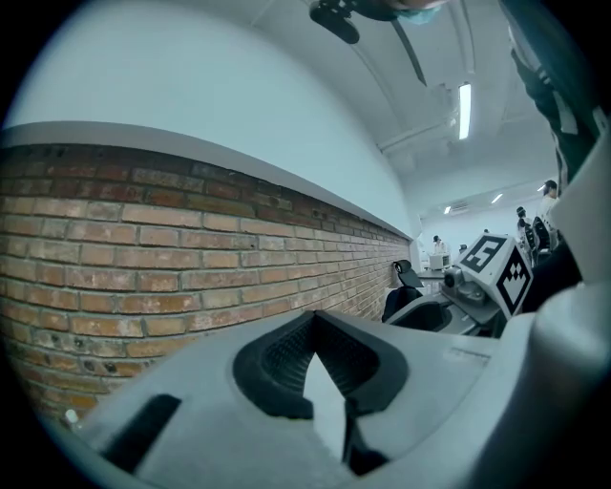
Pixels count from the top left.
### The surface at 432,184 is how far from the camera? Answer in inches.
107.4 inches

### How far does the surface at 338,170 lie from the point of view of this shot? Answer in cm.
71.7 centimeters

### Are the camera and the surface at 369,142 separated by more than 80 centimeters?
yes

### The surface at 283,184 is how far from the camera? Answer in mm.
545 millimeters

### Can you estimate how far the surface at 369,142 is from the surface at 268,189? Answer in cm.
168.8 centimeters

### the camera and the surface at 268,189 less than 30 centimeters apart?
no

